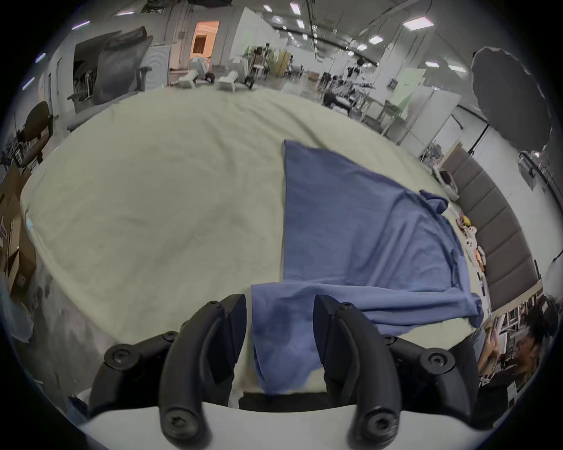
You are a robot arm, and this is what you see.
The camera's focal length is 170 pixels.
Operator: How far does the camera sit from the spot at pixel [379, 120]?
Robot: approximately 361 cm
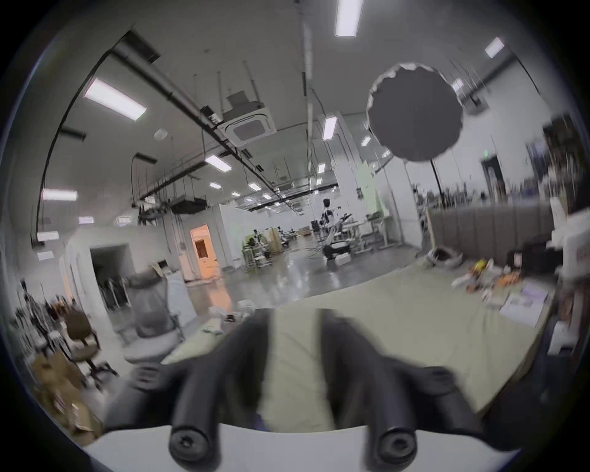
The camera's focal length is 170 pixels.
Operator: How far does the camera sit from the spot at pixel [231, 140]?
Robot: approximately 328 cm
